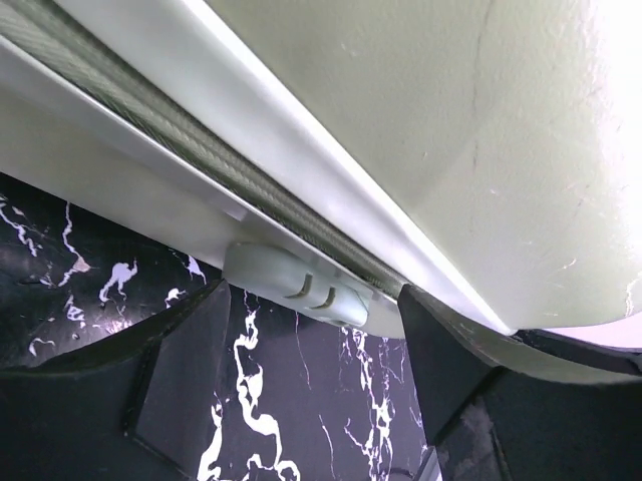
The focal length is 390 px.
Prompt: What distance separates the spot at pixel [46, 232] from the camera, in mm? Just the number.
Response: 159

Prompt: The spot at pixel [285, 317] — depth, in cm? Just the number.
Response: 27.7

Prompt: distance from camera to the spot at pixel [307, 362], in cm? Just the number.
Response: 29.1

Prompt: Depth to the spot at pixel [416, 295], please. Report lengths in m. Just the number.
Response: 0.135

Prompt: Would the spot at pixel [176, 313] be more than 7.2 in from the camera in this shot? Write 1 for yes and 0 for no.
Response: 0

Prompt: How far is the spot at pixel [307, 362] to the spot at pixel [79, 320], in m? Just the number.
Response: 0.165

